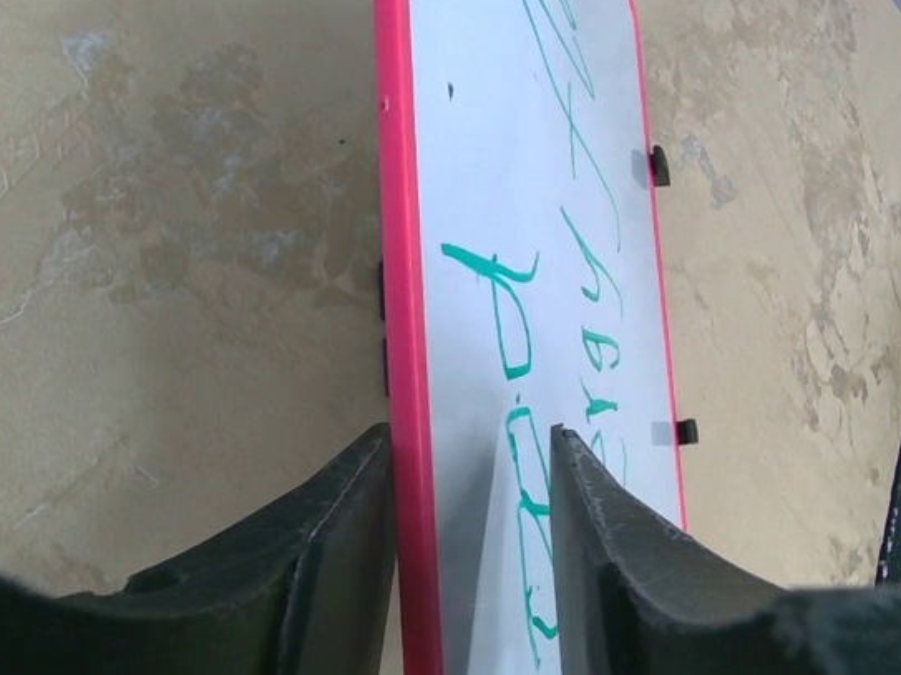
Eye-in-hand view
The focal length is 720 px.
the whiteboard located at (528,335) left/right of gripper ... right
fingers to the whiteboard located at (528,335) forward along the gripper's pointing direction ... 4.3 centimetres
